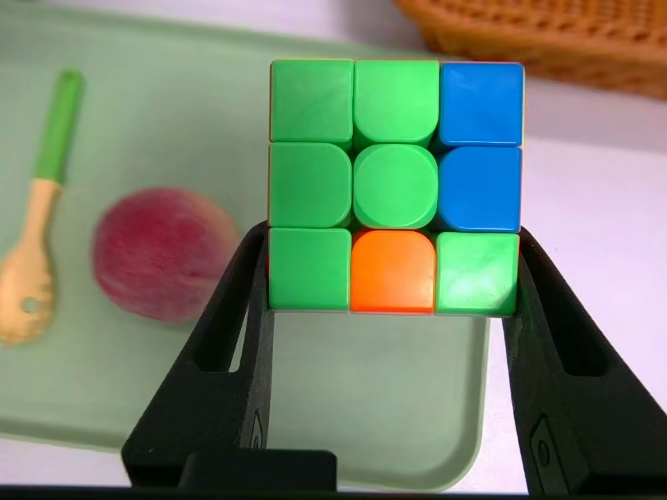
Query: What distance is the spot at (x=508, y=394) from the camera at?
Options: 75.4 centimetres | 37.6 centimetres | 26.5 centimetres | 53.2 centimetres
Result: 26.5 centimetres
Query: Let me know the depth of the spot at (x=188, y=111).
Options: 29.8 centimetres | 57.6 centimetres
Result: 29.8 centimetres
Query: From the spot at (x=94, y=380), how far is the spot at (x=570, y=260)?
Options: 29.9 centimetres | 65.6 centimetres | 6.2 centimetres | 13.6 centimetres
Result: 29.9 centimetres
Query: Is the spot at (x=570, y=260) more distant from the camera than 61 centimetres?
Options: No | Yes
Result: No
Query: Find the depth of the spot at (x=244, y=40).
Options: 30.5 centimetres | 15.8 centimetres
Result: 30.5 centimetres
Query: What is the depth value of the spot at (x=617, y=70)?
Options: 27.2 centimetres | 51.1 centimetres
Result: 27.2 centimetres
Query: Depth estimate for the spot at (x=355, y=393), please.
Options: 26.4 centimetres | 74.3 centimetres | 44.3 centimetres
Result: 26.4 centimetres
Query: distance from camera to the spot at (x=94, y=380)?
Options: 26.5 centimetres | 13.2 centimetres | 18.7 centimetres
Result: 26.5 centimetres
